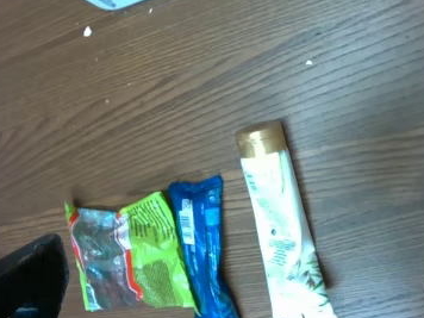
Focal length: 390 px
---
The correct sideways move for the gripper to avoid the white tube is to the left.
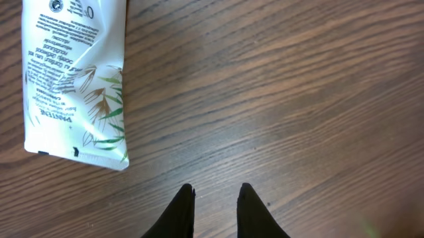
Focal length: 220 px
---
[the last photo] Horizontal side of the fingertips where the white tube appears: left
